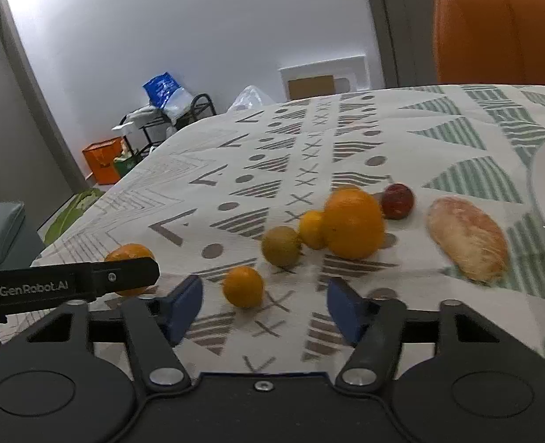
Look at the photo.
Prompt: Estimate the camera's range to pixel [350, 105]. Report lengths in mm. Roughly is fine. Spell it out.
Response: Four hundred eleven millimetres.

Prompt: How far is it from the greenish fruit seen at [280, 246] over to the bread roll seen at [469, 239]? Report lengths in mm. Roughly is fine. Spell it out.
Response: One hundred eighteen millimetres.

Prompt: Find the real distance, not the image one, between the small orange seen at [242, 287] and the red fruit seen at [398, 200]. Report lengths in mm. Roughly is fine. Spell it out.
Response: One hundred twenty millimetres.

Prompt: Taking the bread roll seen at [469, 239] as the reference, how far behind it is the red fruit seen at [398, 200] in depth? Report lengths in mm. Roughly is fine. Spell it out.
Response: Forty-five millimetres.

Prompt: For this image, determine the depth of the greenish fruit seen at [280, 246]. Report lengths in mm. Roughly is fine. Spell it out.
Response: Two hundred ten millimetres.

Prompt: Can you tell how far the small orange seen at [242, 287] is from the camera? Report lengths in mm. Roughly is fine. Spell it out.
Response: One hundred eighty-nine millimetres.

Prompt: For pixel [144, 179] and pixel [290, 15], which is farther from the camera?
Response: Pixel [290, 15].

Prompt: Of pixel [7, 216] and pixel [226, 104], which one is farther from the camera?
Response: Pixel [226, 104].

